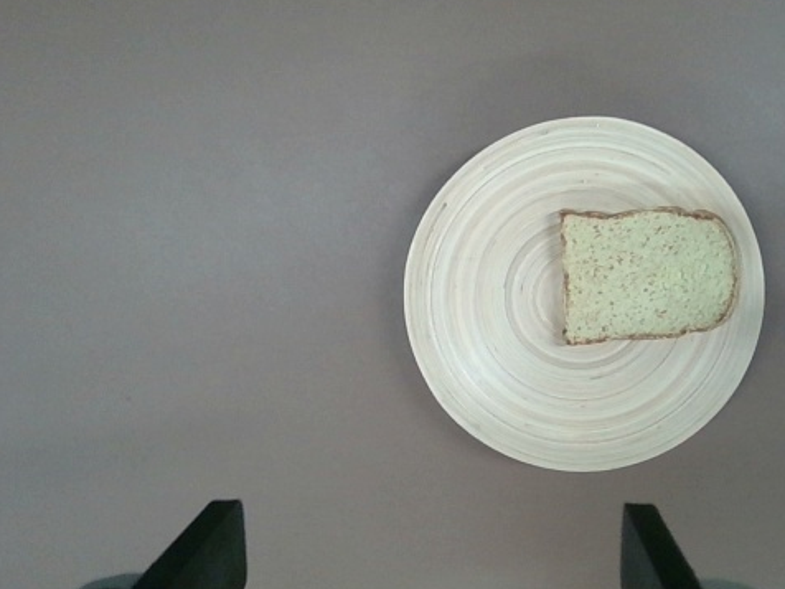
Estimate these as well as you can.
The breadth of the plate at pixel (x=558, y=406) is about 308 mm.
